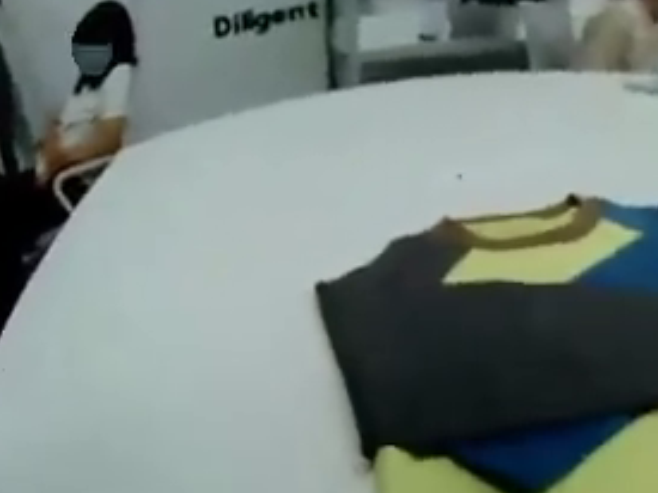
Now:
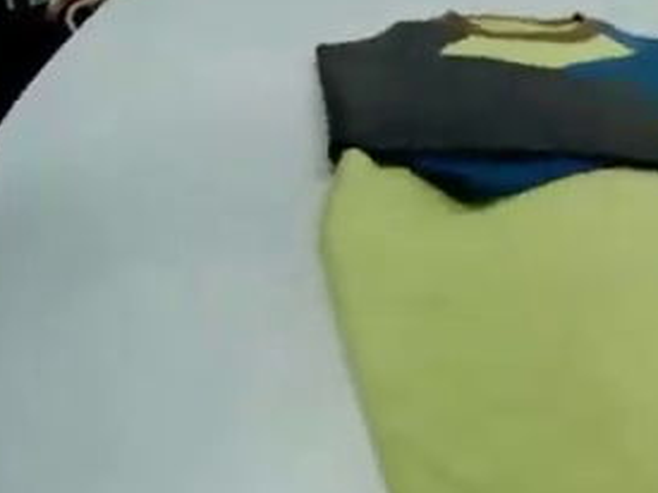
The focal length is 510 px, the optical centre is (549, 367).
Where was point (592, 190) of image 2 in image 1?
[637, 446]
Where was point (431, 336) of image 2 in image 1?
out of view
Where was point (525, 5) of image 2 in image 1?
[515, 192]
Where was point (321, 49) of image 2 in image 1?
[321, 288]
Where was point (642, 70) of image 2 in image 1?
[652, 262]
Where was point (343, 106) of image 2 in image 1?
[363, 382]
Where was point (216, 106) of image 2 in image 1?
[224, 372]
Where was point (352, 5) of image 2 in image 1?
[341, 215]
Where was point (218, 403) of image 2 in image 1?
out of view
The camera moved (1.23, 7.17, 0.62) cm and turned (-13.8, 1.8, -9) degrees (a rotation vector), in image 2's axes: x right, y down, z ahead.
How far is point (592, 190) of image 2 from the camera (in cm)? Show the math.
Match in image 1: (637, 446)
Lens distortion: too large to triangulate
Depth by eye ≈ 23.4 cm
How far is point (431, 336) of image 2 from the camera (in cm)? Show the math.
Match in image 1: out of view, so can't triangulate
Depth by eye ≈ 17.2 cm
